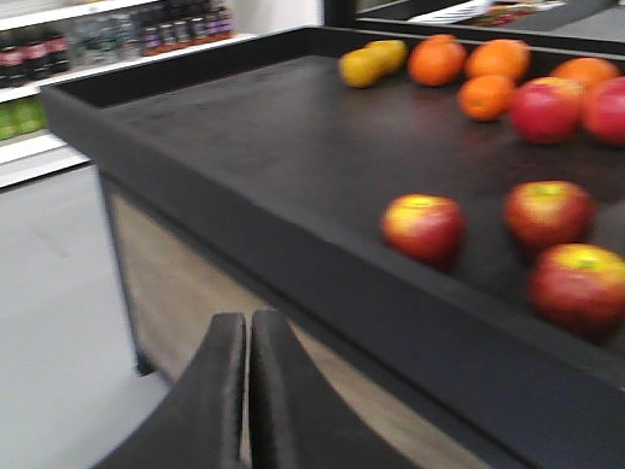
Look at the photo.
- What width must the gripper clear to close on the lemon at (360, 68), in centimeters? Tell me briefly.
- About 7.3 cm, judging by the image.
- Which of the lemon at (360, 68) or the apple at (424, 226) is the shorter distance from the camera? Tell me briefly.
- That's the apple.
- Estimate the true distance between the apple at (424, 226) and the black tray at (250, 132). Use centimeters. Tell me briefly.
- Best guess: 43.4 cm.
